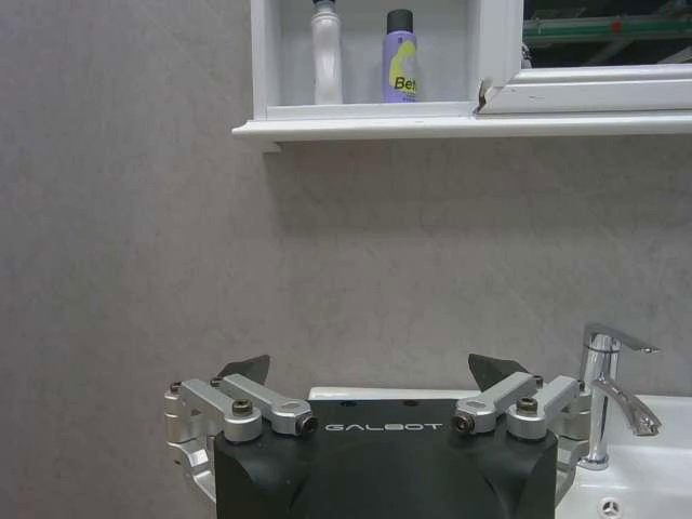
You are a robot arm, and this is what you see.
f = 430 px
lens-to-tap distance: 51cm
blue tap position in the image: Not in this picture
